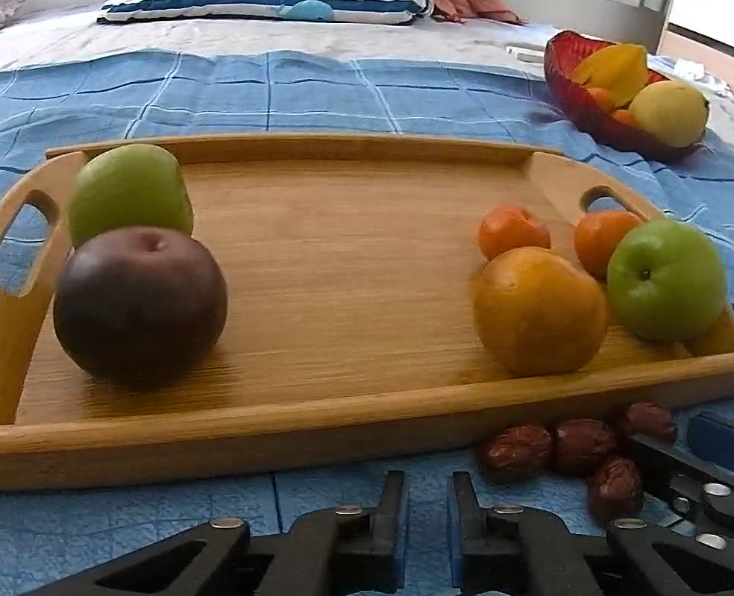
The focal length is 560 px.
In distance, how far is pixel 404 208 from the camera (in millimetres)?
325

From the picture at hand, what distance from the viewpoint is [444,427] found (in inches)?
7.01

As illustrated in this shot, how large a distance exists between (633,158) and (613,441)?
1.337 feet

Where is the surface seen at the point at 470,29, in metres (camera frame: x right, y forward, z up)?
(0.218, 1.154, 0.619)

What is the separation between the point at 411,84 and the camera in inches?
23.45

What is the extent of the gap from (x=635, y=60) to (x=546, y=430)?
550mm

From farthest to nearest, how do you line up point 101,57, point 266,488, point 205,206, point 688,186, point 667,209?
point 101,57, point 688,186, point 667,209, point 205,206, point 266,488

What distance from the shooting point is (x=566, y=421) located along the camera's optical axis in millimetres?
185

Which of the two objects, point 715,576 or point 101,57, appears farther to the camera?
point 101,57

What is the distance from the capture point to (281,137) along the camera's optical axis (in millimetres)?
360

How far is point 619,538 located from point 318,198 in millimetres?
270

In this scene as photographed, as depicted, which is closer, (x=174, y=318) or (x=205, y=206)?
(x=174, y=318)

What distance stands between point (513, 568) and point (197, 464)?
0.107m

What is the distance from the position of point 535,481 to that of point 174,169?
0.641 feet

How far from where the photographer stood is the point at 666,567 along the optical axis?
69 millimetres

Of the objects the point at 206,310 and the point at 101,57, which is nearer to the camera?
the point at 206,310

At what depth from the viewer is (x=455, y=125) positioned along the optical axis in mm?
495

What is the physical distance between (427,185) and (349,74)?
1.046 feet

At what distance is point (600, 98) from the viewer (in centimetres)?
53.0

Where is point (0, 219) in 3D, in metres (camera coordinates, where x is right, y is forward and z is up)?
(-0.174, 0.219, 0.040)

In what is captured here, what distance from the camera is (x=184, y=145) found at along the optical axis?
345 mm

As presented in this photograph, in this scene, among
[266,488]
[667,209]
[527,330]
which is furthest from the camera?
[667,209]

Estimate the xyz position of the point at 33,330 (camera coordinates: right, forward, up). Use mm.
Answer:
(-142, 205, -10)
